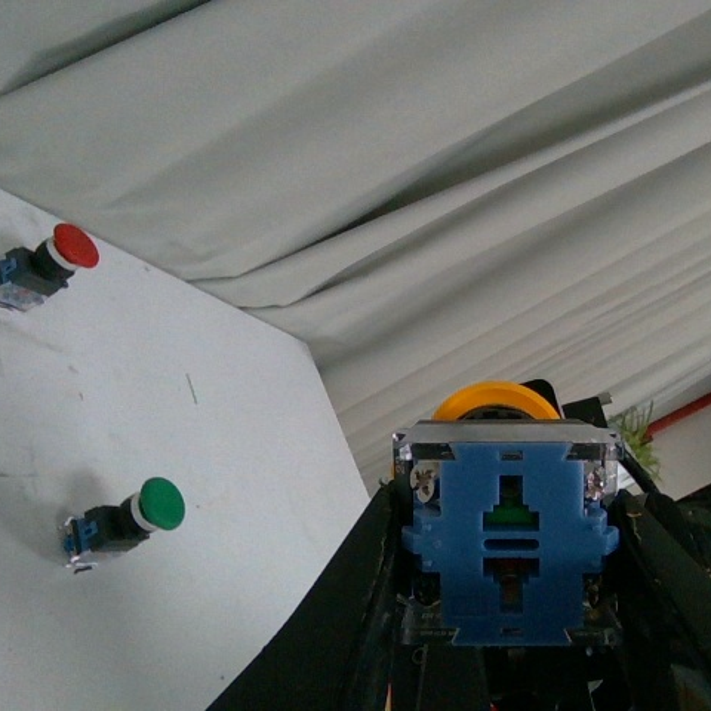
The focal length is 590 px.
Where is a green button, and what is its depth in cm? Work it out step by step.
Location: (162, 499)
Opposite edges: (143, 484), (181, 522)
Apparent size = √((181 − 143)² + (522 − 484)²) = 54 px
Actual size ≈ 3.6 cm
Depth = focal length × actual size ÷ apparent size = 590 × 3.6 ÷ 54 = 39.3 cm
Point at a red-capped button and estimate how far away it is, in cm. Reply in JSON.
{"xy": [73, 243], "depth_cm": 44.2}
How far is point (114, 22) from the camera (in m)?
0.403
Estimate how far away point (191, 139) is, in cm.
51.3
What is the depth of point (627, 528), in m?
0.085
